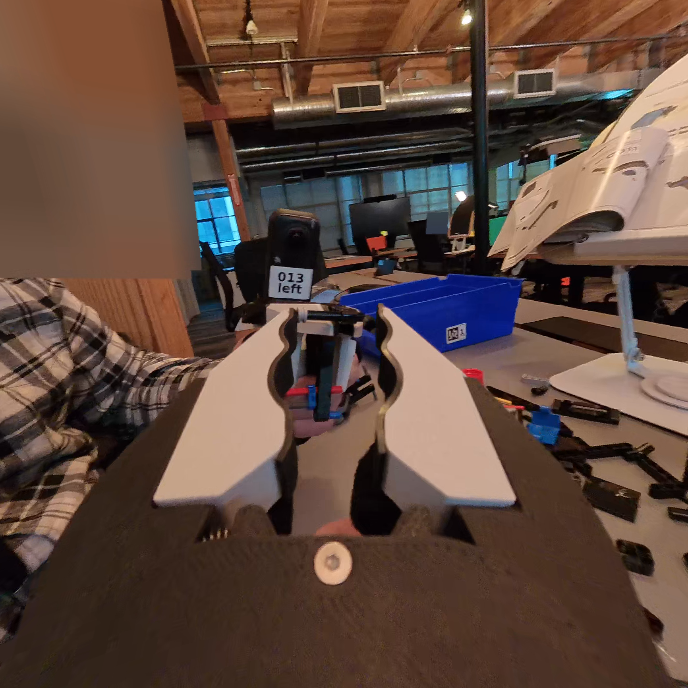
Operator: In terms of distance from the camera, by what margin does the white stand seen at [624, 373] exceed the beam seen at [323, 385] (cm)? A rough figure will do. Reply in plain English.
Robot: The front-to-back separation from the beam seen at [323, 385] back to the white stand seen at [624, 373] is 24 centimetres.
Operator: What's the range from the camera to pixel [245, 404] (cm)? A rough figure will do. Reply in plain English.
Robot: Pixel [245, 404] is at a depth of 8 centimetres.
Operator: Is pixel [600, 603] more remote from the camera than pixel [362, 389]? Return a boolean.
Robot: false
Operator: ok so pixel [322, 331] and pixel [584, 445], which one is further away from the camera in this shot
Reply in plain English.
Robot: Given pixel [322, 331] and pixel [584, 445], the farther one from the lens is pixel [584, 445].
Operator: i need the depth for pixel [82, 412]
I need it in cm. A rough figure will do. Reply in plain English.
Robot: The distance between the lens and pixel [82, 412] is 36 centimetres.
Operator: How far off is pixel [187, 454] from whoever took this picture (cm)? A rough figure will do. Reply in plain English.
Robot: From where the picture was taken, pixel [187, 454] is about 7 centimetres away.
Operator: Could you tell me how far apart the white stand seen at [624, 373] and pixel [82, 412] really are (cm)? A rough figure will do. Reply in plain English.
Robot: The actual distance between the white stand seen at [624, 373] and pixel [82, 412] is close to 66 centimetres.
